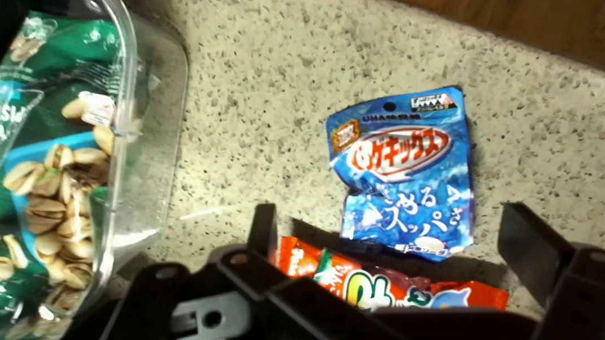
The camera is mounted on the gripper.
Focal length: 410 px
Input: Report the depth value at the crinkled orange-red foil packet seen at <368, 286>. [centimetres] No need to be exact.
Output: 25 centimeters, roughly.
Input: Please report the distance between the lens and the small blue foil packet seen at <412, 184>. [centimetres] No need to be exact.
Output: I'd say 23 centimeters.
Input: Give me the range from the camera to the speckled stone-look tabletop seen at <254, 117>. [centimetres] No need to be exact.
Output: 28 centimeters.
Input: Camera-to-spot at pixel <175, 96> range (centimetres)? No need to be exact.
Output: Looks like 27 centimeters.
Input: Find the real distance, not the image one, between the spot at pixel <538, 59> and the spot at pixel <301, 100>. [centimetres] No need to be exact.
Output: approx 14 centimeters
